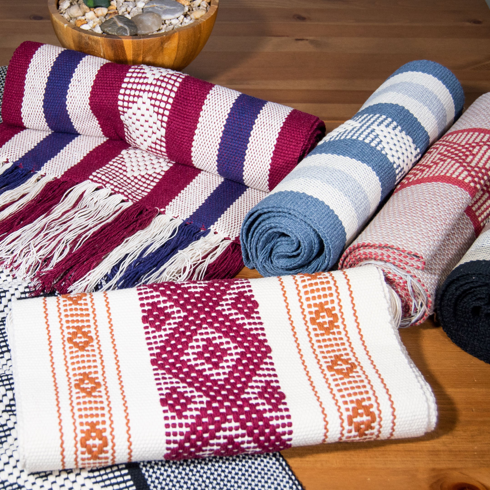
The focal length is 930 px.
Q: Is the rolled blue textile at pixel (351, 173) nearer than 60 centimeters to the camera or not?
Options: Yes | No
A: No
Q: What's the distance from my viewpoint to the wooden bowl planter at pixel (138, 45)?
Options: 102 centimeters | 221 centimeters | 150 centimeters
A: 102 centimeters
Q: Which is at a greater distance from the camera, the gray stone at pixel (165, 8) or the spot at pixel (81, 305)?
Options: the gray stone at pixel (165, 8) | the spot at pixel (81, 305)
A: the gray stone at pixel (165, 8)
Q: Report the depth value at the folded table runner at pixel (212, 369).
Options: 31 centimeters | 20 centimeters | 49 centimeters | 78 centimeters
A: 78 centimeters
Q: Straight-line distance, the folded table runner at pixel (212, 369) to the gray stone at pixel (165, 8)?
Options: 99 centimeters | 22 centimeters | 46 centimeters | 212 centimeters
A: 46 centimeters
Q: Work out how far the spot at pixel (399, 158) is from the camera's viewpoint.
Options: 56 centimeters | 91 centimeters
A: 91 centimeters
